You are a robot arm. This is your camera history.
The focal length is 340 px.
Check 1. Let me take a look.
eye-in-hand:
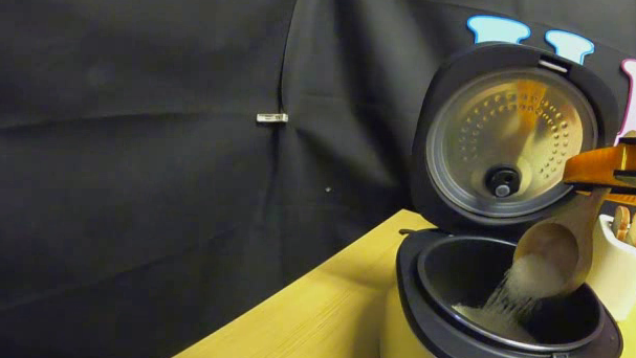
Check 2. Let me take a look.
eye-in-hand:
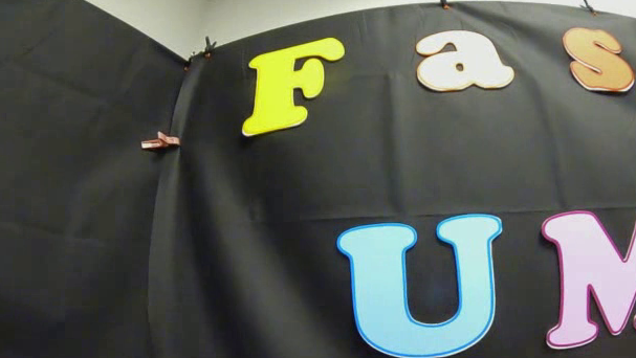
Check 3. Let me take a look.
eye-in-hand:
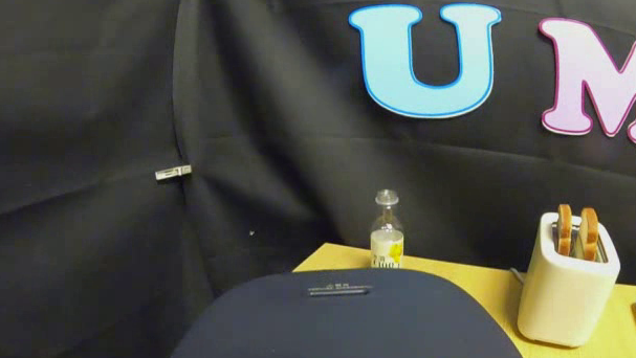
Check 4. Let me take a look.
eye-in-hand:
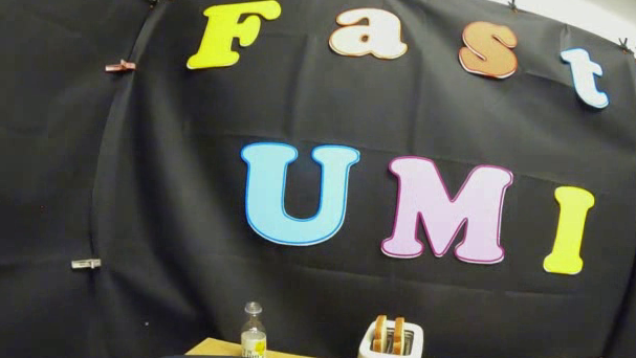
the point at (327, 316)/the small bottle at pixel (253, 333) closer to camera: The small bottle at pixel (253, 333)
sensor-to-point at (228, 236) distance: 93.0 cm
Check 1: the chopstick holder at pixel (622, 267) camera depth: 37.5 cm
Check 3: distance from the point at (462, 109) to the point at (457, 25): 22.4 cm
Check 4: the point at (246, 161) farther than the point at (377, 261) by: 13.2 cm
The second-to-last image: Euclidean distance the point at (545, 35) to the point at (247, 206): 88.9 cm
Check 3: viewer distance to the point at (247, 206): 91.5 cm
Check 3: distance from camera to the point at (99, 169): 68.8 cm
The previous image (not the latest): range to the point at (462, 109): 65.1 cm
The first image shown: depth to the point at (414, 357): 21.6 cm
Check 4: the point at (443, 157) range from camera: 85.4 cm
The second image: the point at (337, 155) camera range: 77.6 cm
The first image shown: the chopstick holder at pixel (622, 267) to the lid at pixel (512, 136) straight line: 36.6 cm
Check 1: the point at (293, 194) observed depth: 103.1 cm
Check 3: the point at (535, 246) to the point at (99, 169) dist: 92.4 cm
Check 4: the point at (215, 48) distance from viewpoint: 103.3 cm
